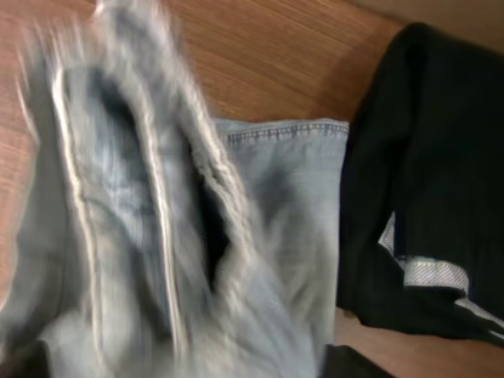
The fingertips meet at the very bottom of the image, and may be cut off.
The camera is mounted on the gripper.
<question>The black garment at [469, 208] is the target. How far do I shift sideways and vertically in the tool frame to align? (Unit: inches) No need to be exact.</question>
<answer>9 to the right; 2 down</answer>
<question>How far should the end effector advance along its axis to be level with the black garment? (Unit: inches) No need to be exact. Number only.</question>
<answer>9</answer>
